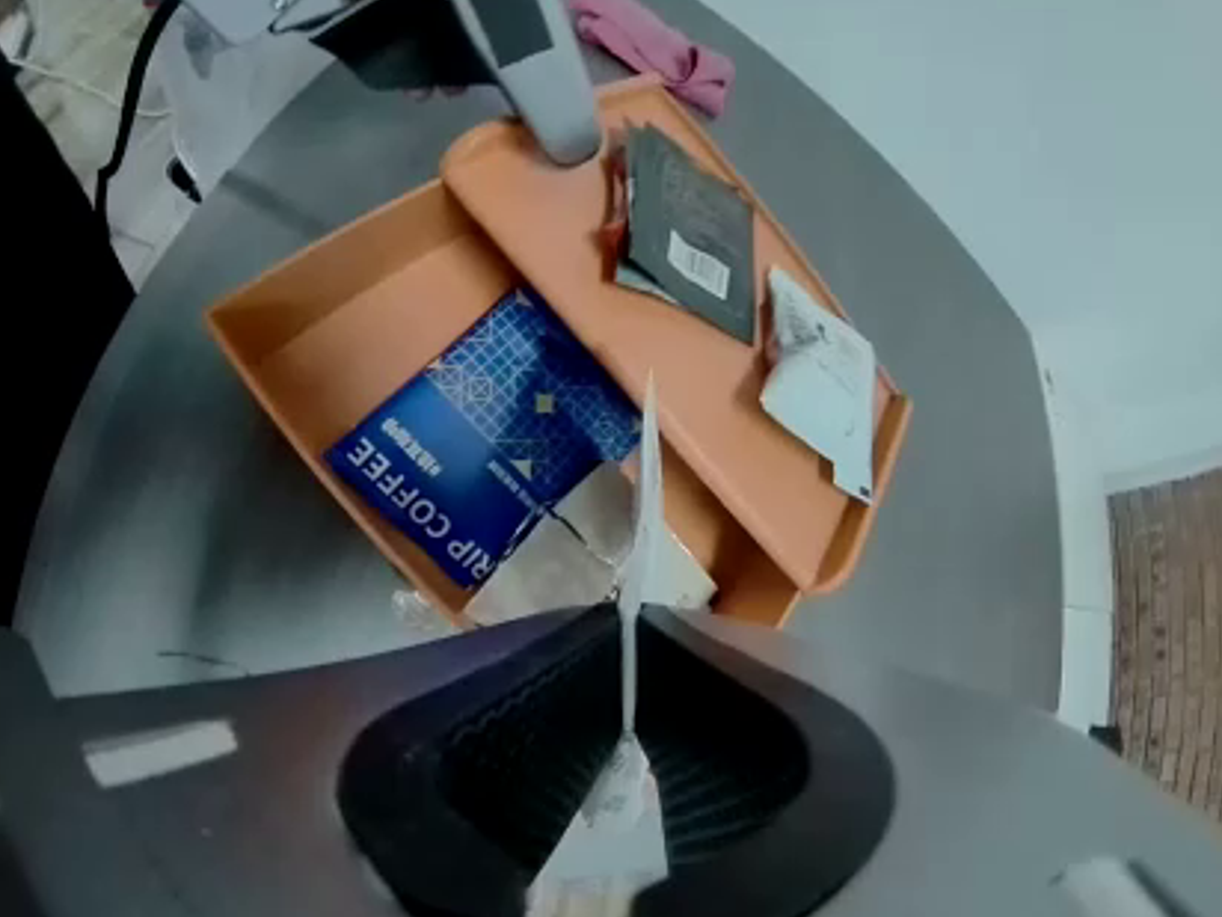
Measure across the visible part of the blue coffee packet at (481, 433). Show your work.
Physical span ≈ 8.3 cm
Edges: (425, 371), (552, 512)
Span in the image = √((552 − 425)² + (512 − 371)²) = 190 px
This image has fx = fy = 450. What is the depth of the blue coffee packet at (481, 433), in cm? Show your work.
Depth = focal length × physical span ÷ span in the image = 450 × 8.3 ÷ 190 = 19.7 cm
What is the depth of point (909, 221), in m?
0.550
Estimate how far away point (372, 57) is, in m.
0.150
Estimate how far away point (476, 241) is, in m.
0.211
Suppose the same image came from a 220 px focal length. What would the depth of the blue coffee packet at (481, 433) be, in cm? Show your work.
Depth = focal length × physical span ÷ span in the image = 220 × 8.3 ÷ 190 = 9.6 cm
